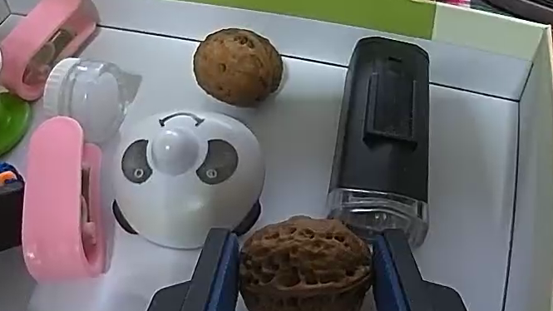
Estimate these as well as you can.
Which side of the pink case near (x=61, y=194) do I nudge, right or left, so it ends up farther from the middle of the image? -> right
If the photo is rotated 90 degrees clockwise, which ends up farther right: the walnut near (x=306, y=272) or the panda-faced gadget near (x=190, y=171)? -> the panda-faced gadget
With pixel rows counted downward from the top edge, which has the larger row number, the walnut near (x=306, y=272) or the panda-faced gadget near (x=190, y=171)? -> the walnut
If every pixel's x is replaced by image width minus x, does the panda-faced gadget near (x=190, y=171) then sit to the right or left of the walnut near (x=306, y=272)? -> right
